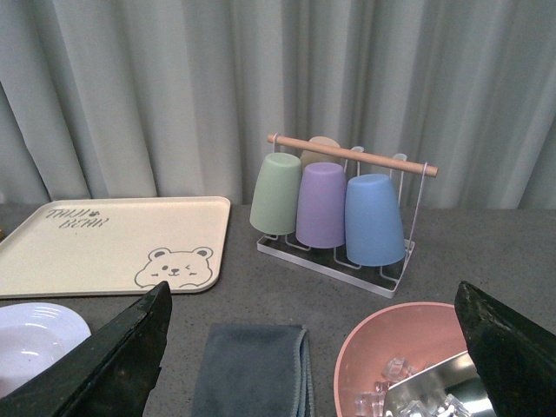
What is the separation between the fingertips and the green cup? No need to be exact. 39 centimetres
